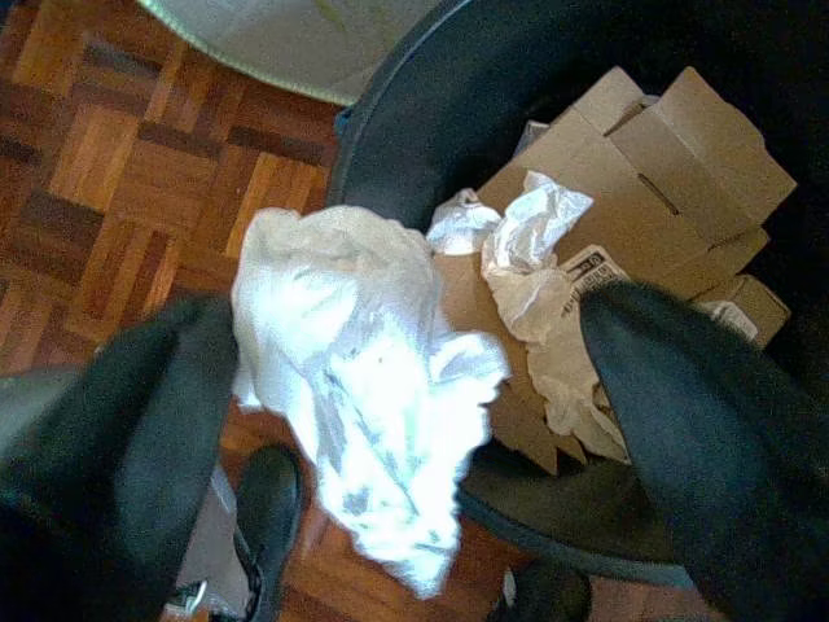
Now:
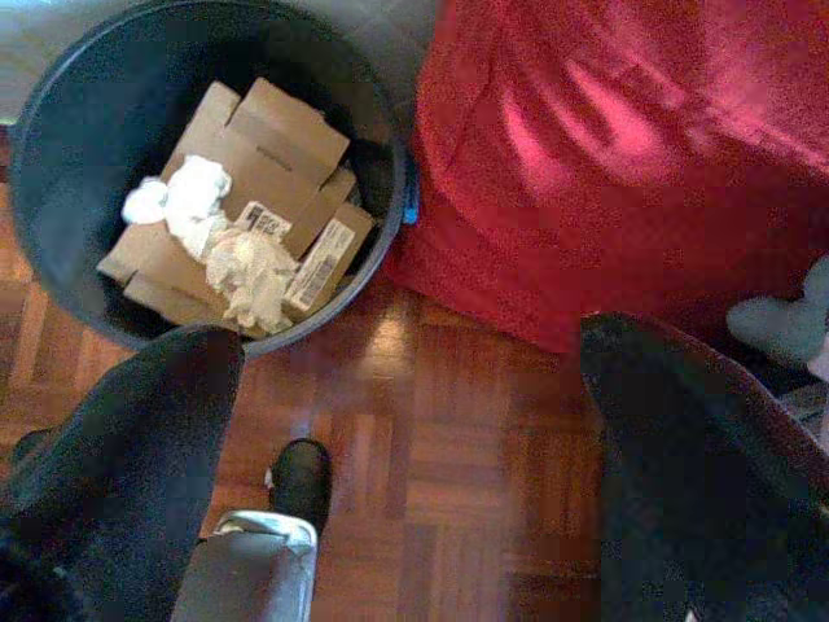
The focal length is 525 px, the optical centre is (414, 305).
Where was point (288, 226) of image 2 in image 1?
hidden
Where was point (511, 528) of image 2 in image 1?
out of view
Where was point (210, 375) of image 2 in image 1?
on the gripper
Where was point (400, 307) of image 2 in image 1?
hidden
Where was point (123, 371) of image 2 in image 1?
on the gripper
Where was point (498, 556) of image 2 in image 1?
out of view
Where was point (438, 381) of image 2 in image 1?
out of view
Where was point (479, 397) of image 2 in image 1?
out of view
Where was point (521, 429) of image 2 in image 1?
out of view
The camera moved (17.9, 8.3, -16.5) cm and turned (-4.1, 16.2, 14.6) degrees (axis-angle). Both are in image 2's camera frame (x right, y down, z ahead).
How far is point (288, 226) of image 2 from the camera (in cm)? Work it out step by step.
Match in image 1: hidden, so can't triangulate
Depth by eye ≈ 52.2 cm
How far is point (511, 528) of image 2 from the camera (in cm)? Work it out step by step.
Match in image 1: out of view, so can't triangulate
Depth by eye ≈ 63.8 cm
